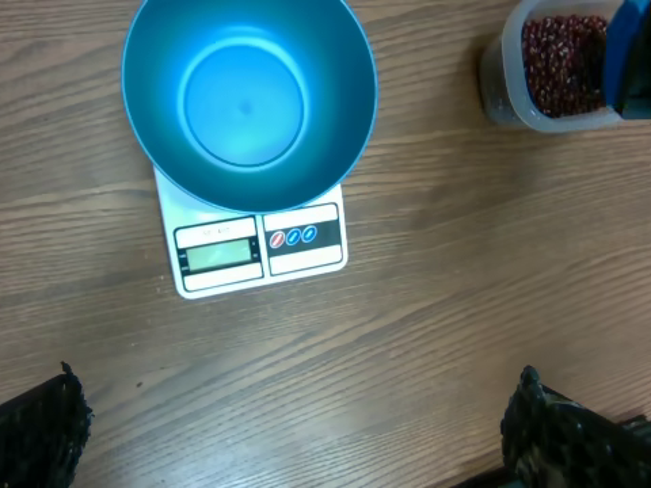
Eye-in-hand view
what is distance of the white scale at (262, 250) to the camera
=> Approximately 37.6 centimeters.
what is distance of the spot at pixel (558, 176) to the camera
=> Approximately 48.4 centimeters.
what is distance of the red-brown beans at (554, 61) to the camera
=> Approximately 41.1 centimeters.
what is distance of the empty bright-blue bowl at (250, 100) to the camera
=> Approximately 34.6 centimeters.
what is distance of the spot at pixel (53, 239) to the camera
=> Approximately 34.2 centimeters.
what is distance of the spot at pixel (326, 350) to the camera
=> Approximately 41.8 centimeters.
